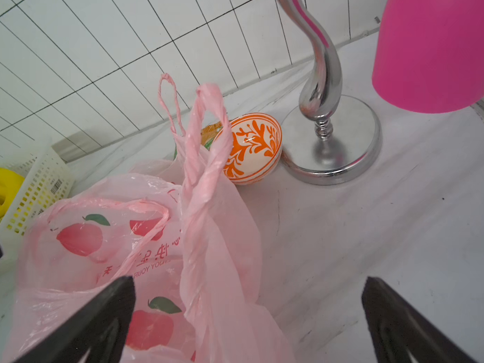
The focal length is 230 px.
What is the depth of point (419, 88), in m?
0.172
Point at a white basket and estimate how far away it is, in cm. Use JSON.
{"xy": [43, 168], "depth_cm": 47.5}
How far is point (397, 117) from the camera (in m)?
0.329
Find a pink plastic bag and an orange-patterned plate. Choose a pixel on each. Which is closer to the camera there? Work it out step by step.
Pink plastic bag: pixel (162, 225), depth ~ 27.4 cm
Orange-patterned plate: pixel (252, 161), depth ~ 37.2 cm
Compare the depths: 27.4 < 37.2
Closer to the camera: pink plastic bag
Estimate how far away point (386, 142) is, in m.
0.315
